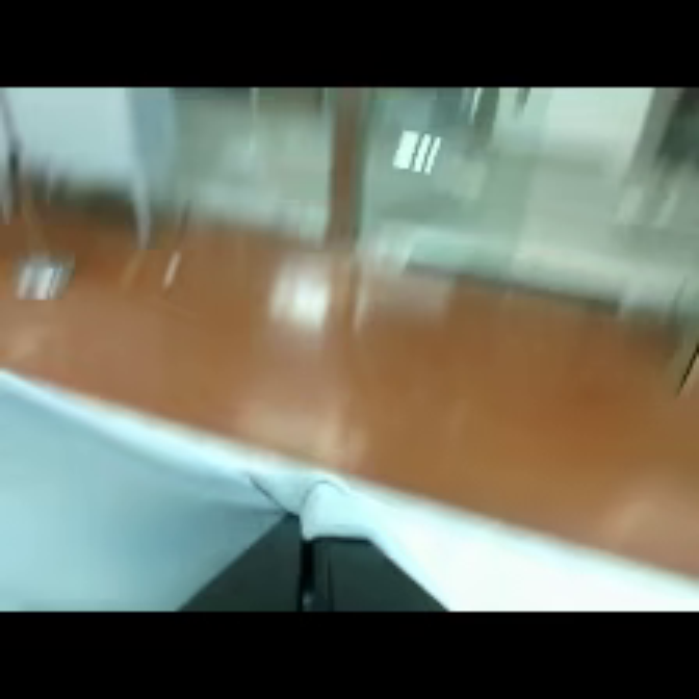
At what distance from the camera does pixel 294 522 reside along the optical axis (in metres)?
0.182

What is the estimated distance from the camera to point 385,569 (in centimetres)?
15.0

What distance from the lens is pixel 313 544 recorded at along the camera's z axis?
17.8 centimetres
